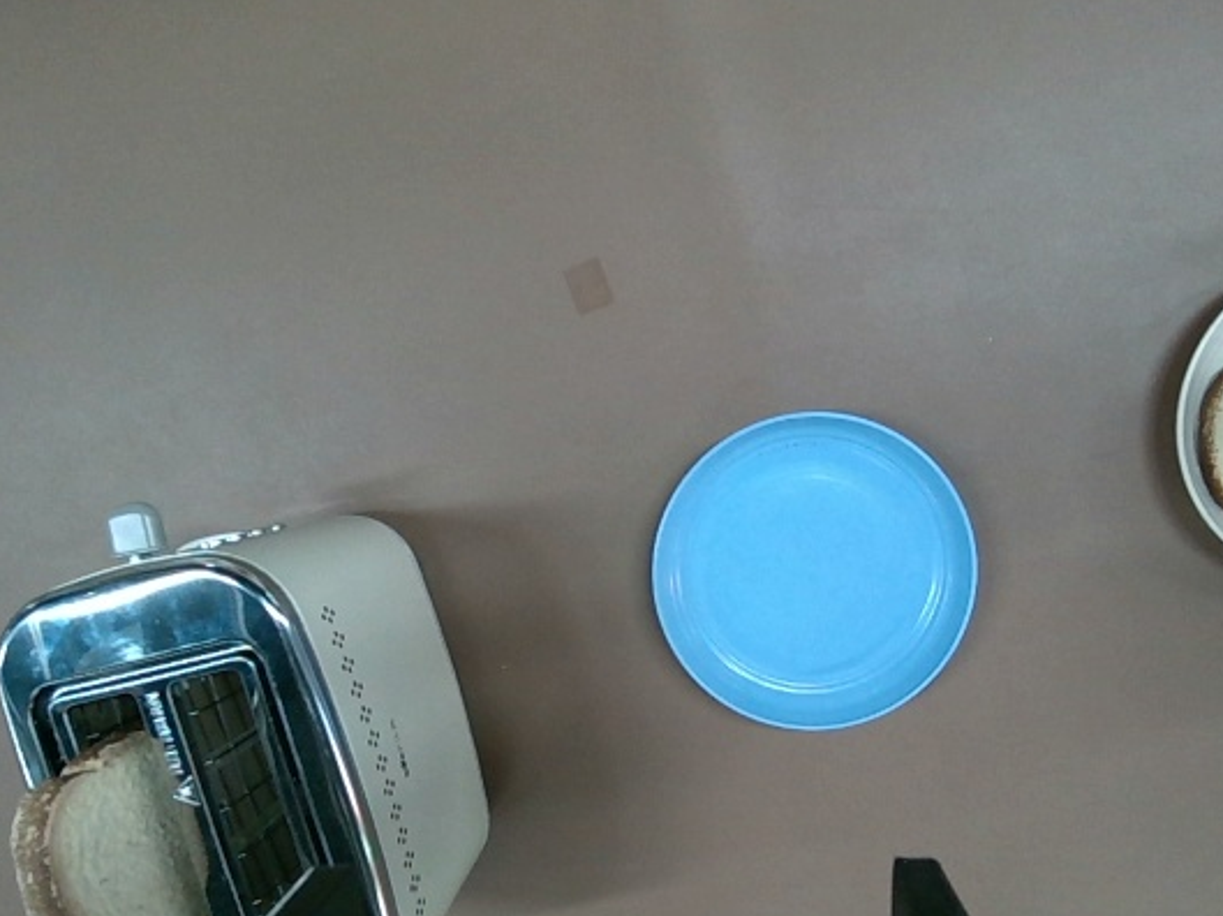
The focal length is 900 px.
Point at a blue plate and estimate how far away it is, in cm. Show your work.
Location: (812, 563)
Edges: (672, 642), (957, 499)
Size in the image = √((957 − 672)² + (642 − 499)²) = 319 px
True size ≈ 19.5 cm
Distance = focal length × true size ÷ size in the image = 900 × 19.5 ÷ 319 = 55.0 cm
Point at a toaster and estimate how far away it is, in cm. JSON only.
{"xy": [278, 651], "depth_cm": 40.5}
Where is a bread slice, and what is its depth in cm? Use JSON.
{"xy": [109, 852], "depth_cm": 39.9}
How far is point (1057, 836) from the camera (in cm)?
59.1
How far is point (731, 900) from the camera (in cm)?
60.6
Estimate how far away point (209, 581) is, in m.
0.399
